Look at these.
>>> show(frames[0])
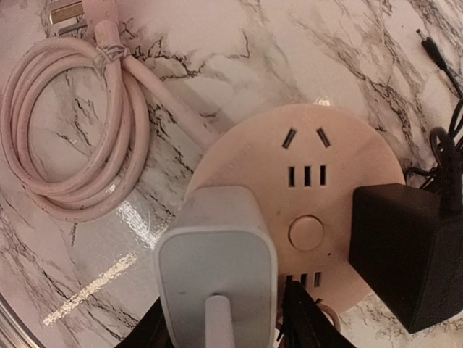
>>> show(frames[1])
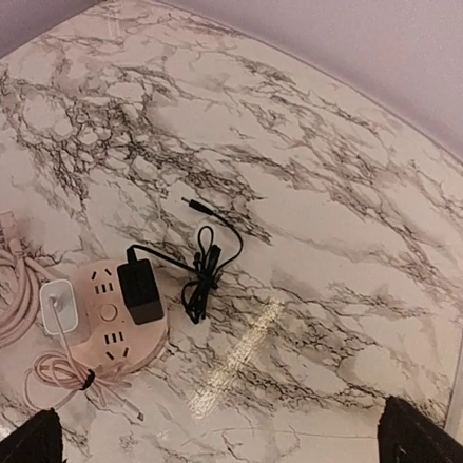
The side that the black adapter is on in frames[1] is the left.
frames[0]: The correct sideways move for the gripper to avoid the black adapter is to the left.
